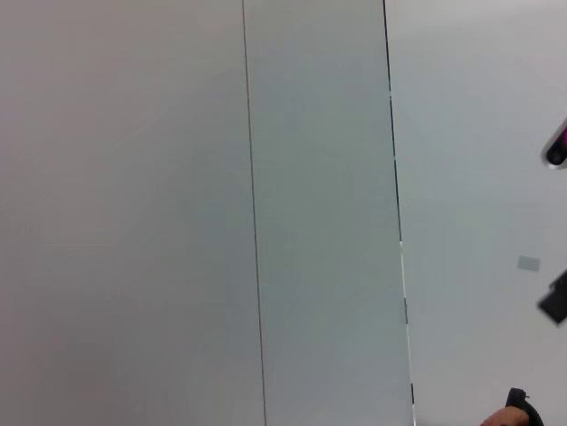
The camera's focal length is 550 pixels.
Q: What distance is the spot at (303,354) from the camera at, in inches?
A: 27.4 inches
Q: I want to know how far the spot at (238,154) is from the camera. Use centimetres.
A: 62.5 centimetres
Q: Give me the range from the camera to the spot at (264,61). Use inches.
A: 26.8 inches
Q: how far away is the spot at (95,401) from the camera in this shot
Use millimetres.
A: 455 millimetres
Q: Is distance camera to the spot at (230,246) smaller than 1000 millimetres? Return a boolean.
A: true
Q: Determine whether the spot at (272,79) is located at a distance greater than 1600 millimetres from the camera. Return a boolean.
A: false
